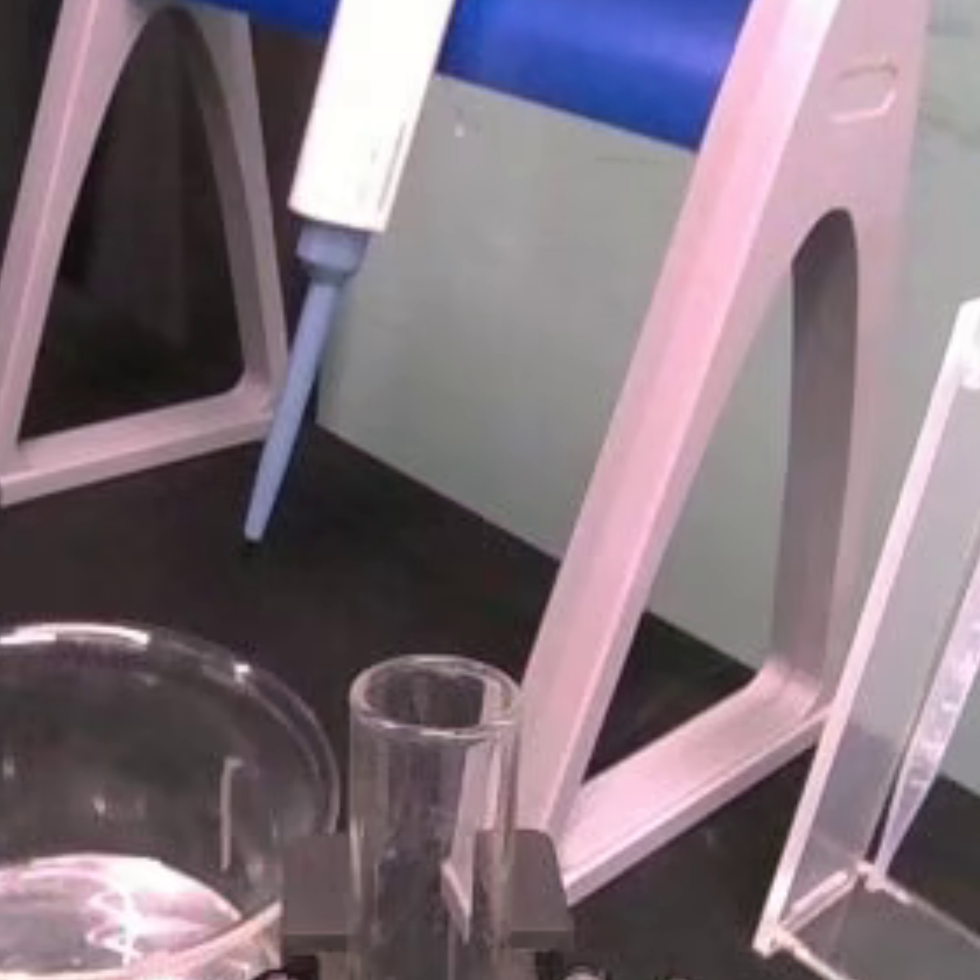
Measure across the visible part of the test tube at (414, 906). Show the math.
Actual span ~ 1.4 cm
Opposite edges: (358, 906), (491, 906)
Span in the image = 491 - 358 = 133 px
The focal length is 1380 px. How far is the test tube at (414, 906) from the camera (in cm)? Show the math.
Distance = focal length * actual span / span in the image = 1380 * 1.4 / 133 = 14.5 cm
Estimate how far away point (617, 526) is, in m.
0.337
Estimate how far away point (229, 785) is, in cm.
26.8
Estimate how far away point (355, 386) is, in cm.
105.0
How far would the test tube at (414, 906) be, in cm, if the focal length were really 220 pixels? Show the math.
Distance = focal length * actual span / span in the image = 220 * 1.4 / 133 = 2.3 cm
